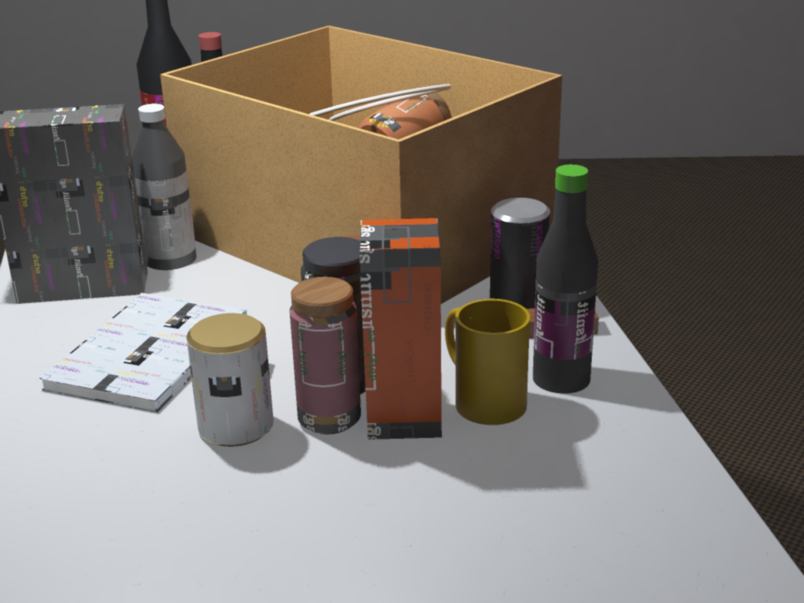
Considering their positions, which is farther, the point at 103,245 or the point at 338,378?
the point at 103,245

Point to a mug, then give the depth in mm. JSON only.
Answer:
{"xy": [490, 359], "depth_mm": 1085}

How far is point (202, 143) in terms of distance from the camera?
1429 mm

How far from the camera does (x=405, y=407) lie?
3.560ft

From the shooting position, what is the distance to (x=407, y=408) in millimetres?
1086

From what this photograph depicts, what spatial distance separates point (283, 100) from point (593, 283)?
653mm

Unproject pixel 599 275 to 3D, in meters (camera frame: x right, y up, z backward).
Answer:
(0.569, 0.074, -3.303)

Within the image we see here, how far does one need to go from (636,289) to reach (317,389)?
2.269 meters

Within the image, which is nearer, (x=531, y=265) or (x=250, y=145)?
(x=531, y=265)

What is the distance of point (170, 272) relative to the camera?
143.5 cm

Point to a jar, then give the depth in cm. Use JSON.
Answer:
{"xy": [325, 355], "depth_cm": 106.3}

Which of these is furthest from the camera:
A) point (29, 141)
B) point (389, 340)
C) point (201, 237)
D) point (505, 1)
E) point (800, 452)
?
point (505, 1)

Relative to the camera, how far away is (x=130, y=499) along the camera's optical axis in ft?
3.370

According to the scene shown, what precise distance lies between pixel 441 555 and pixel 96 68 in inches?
134.23

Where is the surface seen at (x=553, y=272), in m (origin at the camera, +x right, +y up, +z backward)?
(0.146, 0.028, -1.109)

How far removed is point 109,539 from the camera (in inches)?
38.56

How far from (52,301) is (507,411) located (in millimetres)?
590

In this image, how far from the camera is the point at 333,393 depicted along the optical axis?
108.4 cm

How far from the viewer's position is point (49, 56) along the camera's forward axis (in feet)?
13.103
